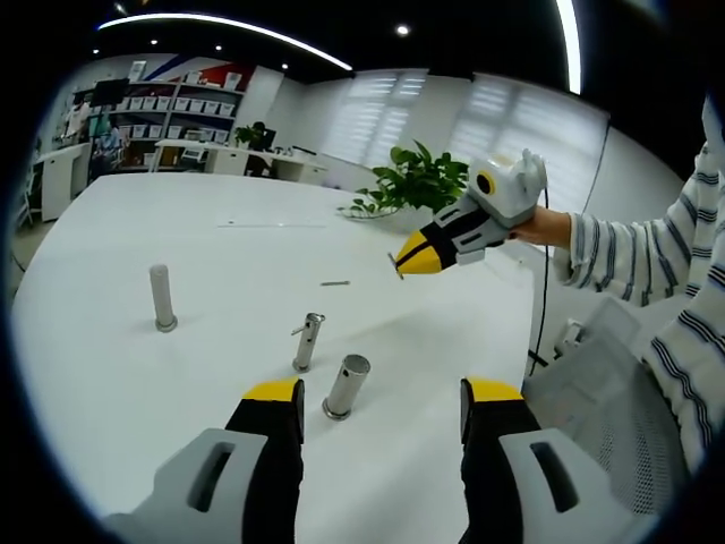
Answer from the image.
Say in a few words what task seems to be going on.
handling small metal pins with hand-held grippers
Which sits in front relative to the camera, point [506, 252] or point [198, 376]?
Point [198, 376].
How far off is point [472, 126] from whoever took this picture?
85.1 inches.
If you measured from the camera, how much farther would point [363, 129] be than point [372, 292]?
106.6 inches.
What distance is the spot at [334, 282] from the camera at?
14.9 inches.
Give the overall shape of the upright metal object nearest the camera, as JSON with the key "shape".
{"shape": "cylinder"}
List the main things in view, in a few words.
white table, metal pins, grippers, green plant, shelves, window blinds
